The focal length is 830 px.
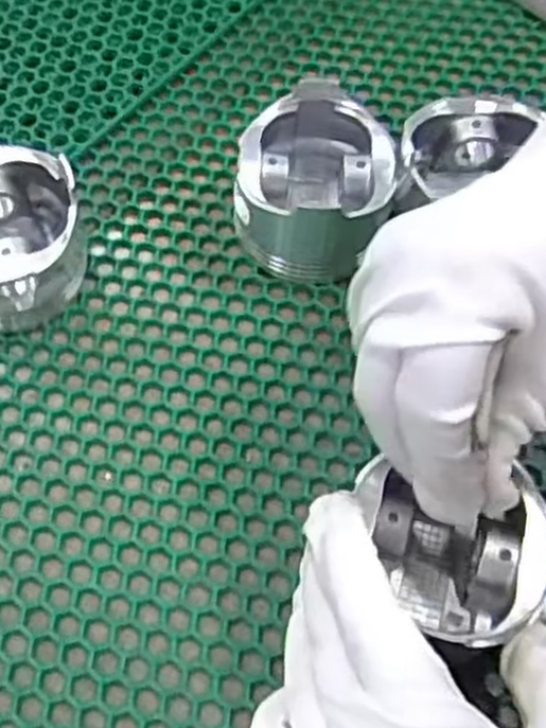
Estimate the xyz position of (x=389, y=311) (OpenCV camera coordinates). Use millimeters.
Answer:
(35, -17, 260)

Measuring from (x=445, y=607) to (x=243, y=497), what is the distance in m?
0.088

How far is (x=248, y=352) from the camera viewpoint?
374 mm

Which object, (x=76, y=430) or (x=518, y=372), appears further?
(x=76, y=430)

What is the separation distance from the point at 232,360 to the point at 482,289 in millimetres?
151

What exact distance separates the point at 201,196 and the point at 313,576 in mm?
207

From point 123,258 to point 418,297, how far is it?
0.607 ft

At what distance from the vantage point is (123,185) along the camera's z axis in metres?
0.409

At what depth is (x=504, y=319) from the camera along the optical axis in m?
0.246

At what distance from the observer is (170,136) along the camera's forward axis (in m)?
0.425

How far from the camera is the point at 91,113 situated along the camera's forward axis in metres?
0.427

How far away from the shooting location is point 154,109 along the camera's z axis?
0.432 m

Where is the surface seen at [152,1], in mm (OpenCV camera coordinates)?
(-71, -210, 467)

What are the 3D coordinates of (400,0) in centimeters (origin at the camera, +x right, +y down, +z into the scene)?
(7.3, -21.3, 48.2)

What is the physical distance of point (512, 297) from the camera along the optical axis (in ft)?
0.809

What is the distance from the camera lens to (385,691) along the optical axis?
25.1cm

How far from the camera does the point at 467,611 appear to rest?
30.8cm

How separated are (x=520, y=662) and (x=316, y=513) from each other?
8.0 cm

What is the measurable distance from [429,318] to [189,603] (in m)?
0.152
